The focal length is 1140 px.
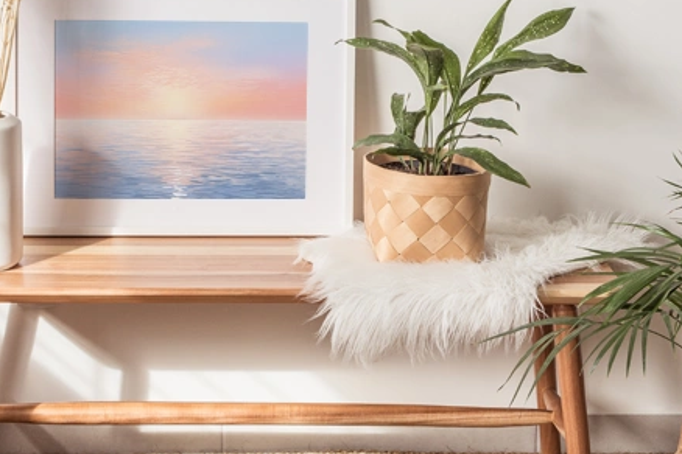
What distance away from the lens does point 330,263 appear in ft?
7.05

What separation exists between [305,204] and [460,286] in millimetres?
454

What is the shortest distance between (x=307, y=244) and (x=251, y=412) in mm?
349

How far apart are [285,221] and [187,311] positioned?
31 centimetres

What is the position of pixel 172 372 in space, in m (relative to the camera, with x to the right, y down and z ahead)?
(-0.37, 0.32, 2.51)

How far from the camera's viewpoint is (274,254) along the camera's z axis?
226cm

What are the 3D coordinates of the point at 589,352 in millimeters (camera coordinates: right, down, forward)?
(557, 281, 2584)

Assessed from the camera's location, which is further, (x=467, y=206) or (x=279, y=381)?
(x=279, y=381)

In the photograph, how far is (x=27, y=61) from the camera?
7.46 ft

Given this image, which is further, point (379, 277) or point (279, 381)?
point (279, 381)

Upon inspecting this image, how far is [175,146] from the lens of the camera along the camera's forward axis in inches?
92.1

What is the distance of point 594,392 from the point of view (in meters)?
2.63

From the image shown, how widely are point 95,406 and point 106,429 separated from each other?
12.8 inches

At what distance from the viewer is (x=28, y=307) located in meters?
2.47

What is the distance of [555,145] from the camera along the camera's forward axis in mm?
2430

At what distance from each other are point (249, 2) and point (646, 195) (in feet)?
3.11

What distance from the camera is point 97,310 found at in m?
2.45

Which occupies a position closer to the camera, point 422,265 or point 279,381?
point 422,265

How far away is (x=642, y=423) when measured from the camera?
8.67 ft

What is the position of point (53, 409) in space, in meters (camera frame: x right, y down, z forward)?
(-0.56, 0.36, 2.23)

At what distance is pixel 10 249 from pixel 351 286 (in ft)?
2.10
